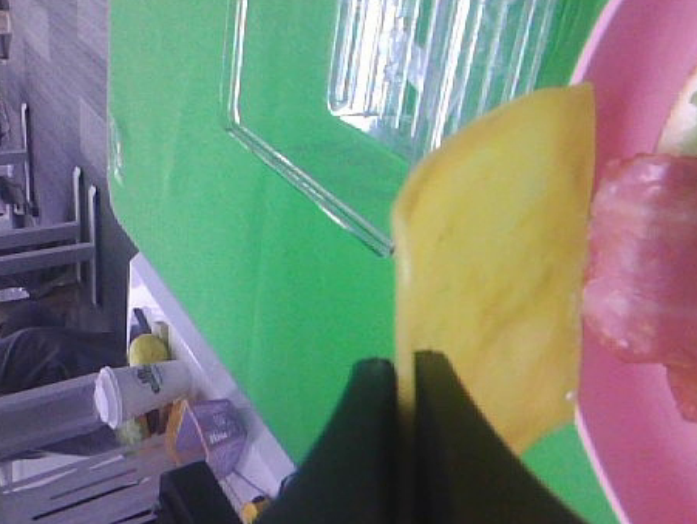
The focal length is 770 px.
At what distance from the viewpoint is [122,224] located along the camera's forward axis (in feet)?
2.09

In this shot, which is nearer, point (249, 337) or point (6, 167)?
point (249, 337)

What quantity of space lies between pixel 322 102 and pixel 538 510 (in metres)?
0.29

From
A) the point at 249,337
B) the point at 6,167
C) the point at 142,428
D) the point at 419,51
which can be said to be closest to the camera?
the point at 419,51

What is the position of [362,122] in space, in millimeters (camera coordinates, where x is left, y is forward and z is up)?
(-6, 324, 59)

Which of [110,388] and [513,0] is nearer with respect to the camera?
[513,0]

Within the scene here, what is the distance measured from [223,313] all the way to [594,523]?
0.953 ft

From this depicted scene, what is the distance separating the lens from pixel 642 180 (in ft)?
0.59

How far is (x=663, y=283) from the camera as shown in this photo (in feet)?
0.56

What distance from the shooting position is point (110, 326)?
299.9 centimetres

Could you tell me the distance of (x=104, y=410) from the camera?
1136 mm

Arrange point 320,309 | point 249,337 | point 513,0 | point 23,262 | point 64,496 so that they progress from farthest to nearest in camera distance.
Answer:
point 23,262 > point 64,496 > point 249,337 > point 320,309 > point 513,0

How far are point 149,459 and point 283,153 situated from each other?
37.78 inches

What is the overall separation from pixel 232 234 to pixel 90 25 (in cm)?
245.7

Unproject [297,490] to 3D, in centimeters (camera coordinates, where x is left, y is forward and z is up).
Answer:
(0.5, 8.3, -2.4)

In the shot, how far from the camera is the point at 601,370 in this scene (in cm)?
20.8

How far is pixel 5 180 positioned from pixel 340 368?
12.326ft

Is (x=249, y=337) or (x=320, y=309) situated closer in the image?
(x=320, y=309)

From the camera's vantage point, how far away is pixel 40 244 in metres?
3.05

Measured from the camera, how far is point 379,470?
8.7cm

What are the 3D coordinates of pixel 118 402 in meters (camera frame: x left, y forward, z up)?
(0.320, 1.115, -0.194)

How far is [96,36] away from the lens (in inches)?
102.25

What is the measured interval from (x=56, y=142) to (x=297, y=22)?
10.273ft
